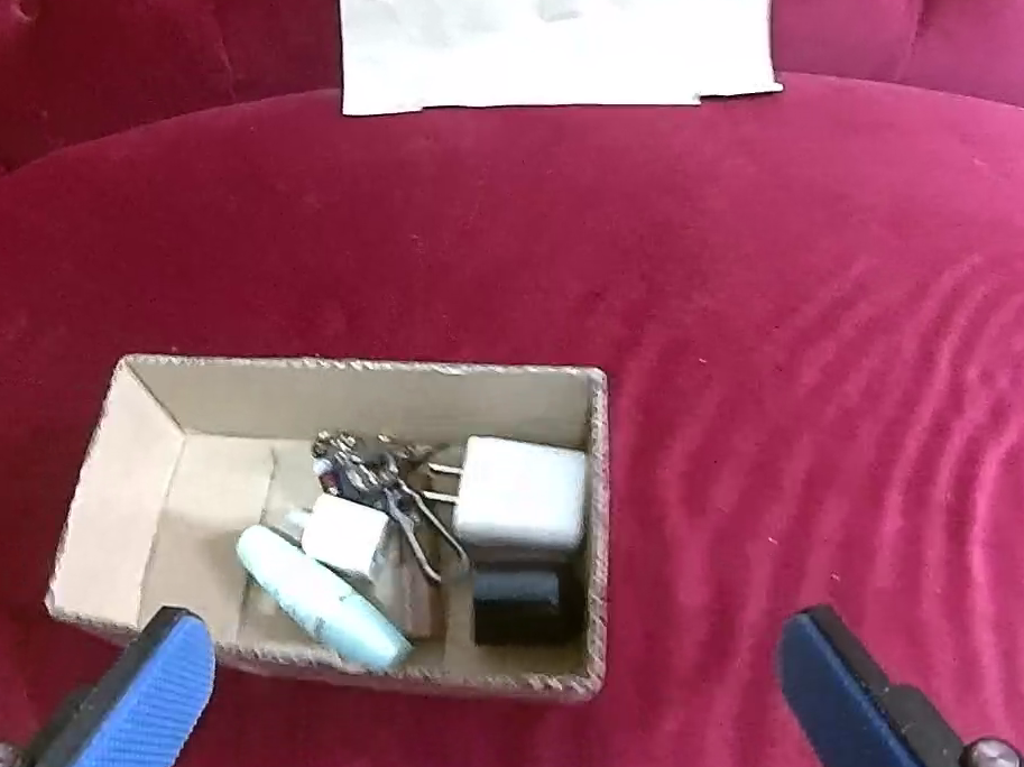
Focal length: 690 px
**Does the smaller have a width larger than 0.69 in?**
yes

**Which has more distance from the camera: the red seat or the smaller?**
red seat

